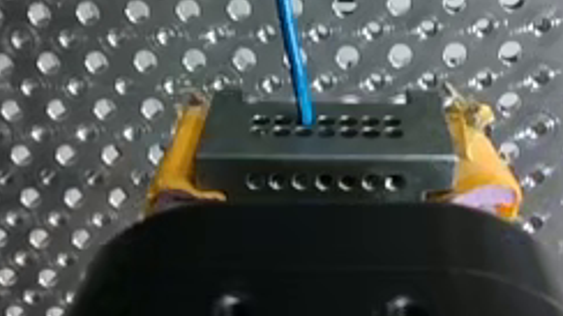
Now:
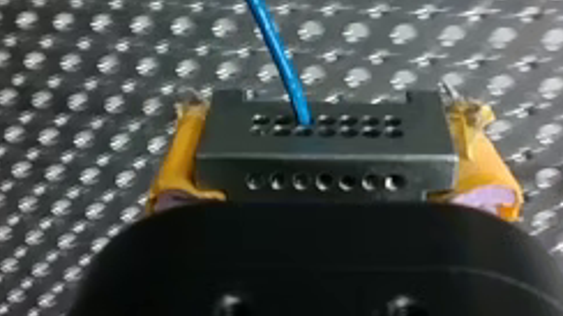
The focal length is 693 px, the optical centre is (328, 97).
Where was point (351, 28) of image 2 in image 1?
[89, 59]
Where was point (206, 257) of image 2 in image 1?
on the gripper
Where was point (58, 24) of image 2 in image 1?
out of view
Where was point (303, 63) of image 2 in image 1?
[45, 98]
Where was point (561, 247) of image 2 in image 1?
hidden
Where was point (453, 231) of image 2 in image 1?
on the gripper
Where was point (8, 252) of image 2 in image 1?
out of view
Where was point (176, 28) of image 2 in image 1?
out of view
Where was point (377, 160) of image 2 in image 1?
moved
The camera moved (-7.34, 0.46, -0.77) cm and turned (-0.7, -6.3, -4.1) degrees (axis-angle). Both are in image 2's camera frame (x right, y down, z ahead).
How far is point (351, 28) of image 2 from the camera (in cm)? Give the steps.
Same point in image 1: (89, 59)
Lens distortion: small
Without the rotation = (89, 59) rotated by (0.7, 6.3, 4.1) degrees = (175, 38)
Parallax in x = 175 - 351 = -176 px
Pixels from centre = 175 - 328 = -153 px
Depth = (focal length * move right - pixels from centre * move ahead) / parallax = (693 * (-7.34) - (-153) * (-0.77)) / (-176) = (-5086.62 - 117.81) / (-176) = -5204.43 / (-176) = 29.6 cm
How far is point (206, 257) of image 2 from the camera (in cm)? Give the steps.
Same point in image 1: it moves with the camera, so can't triangulate
Depth ~ 7.9 cm
